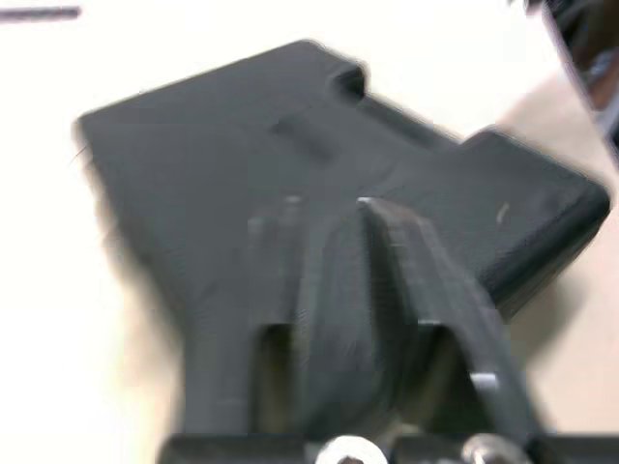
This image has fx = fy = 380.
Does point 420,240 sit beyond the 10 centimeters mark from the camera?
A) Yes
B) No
B

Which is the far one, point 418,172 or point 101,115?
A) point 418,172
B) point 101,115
B

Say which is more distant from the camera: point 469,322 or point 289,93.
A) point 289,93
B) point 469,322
A

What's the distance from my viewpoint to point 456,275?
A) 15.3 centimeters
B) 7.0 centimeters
B

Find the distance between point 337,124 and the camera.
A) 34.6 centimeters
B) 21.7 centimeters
B

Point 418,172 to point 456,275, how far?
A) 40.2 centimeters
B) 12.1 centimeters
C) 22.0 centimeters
B

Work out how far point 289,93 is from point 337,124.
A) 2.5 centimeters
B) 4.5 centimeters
B

